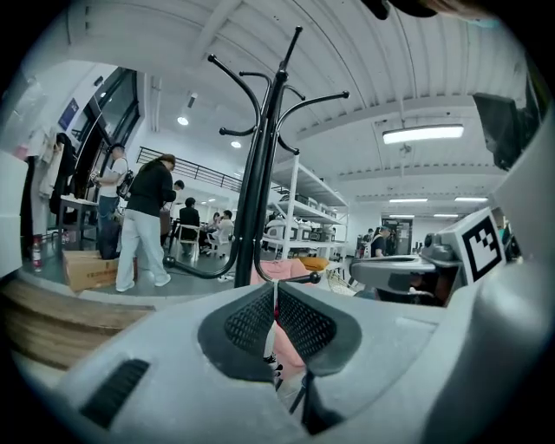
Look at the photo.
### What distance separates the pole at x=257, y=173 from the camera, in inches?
9.9

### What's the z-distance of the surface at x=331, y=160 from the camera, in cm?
285.3

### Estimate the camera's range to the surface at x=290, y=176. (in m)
1.683

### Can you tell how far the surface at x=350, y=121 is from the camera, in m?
1.464

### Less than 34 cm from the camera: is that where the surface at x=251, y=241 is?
yes

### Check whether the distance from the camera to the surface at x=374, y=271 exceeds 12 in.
no

